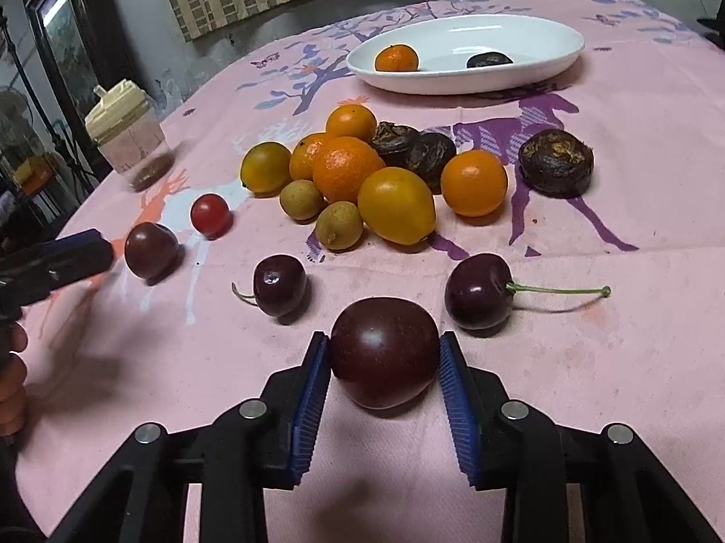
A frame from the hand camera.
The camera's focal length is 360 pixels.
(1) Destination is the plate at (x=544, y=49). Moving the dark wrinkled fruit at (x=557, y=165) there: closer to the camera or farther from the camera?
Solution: Farther
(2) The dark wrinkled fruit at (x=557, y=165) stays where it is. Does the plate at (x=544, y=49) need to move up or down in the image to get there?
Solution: Down
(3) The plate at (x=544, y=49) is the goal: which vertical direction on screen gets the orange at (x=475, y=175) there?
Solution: Up
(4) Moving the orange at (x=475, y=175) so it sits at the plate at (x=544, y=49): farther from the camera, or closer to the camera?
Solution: Farther
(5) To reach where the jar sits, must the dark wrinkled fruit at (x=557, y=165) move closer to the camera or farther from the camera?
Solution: Farther
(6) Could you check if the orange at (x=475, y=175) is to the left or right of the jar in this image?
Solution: Right
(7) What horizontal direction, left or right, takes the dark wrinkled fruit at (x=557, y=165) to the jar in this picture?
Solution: Left
